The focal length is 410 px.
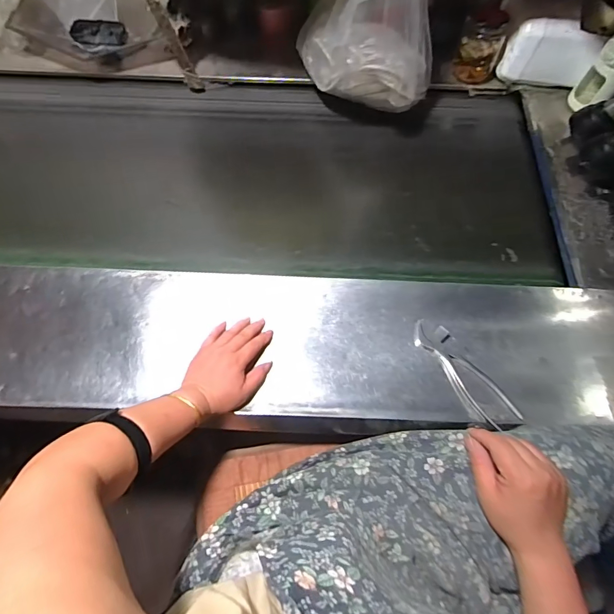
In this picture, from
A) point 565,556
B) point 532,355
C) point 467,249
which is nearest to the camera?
point 565,556

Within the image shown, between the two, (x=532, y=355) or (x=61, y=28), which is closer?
(x=532, y=355)

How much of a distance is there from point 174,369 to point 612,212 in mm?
825

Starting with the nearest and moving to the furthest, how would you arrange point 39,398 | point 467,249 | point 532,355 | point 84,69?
point 39,398
point 532,355
point 467,249
point 84,69

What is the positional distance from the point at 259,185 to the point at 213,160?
4.18 inches

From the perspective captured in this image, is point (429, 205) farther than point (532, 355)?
Yes

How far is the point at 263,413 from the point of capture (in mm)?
590

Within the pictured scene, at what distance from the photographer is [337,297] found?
25.99 inches

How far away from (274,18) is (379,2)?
0.366 metres

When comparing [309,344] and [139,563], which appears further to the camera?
[139,563]

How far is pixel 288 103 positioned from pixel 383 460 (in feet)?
2.516

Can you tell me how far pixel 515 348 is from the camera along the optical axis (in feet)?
2.137

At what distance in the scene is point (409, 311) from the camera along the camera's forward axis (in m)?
0.664

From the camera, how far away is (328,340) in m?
0.641

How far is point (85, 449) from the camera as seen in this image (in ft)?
1.208

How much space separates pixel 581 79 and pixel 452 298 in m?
0.568

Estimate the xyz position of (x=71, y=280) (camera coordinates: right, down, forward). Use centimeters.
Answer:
(-37.7, -4.2, 65.5)

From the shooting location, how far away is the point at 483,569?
434 mm

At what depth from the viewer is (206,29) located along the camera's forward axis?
902 mm

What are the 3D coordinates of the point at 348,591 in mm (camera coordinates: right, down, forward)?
(29, 197, 283)

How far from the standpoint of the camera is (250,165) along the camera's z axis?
0.813 metres

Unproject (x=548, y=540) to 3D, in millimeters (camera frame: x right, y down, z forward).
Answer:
(248, 240, 421)

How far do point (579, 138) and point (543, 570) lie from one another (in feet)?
2.506
